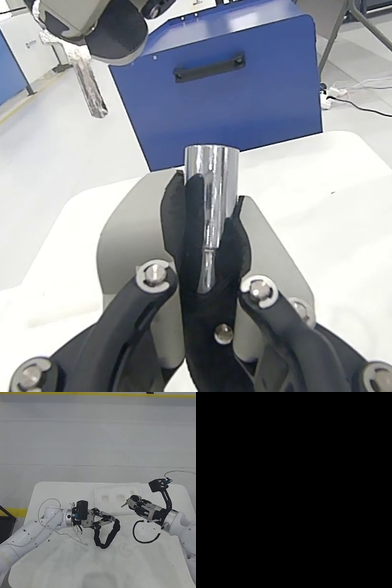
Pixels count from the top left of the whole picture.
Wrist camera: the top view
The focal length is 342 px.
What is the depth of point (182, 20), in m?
1.159
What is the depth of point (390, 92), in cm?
217.8
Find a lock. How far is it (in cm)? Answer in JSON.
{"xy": [207, 207], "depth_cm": 11.6}
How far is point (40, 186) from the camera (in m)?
2.308
